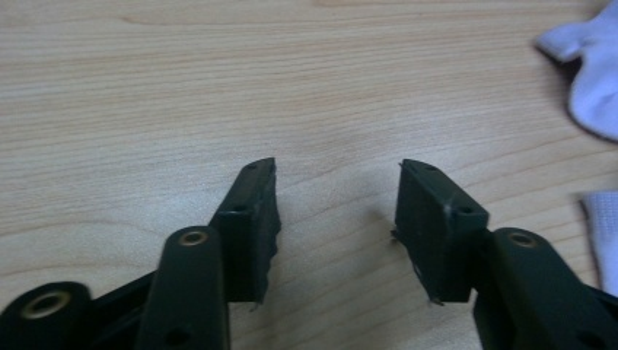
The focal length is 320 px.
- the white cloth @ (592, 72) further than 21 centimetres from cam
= no
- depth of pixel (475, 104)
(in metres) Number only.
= 0.136
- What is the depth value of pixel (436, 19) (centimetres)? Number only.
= 15.8
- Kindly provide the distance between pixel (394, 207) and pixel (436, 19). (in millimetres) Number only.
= 106
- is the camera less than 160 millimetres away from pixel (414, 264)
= yes
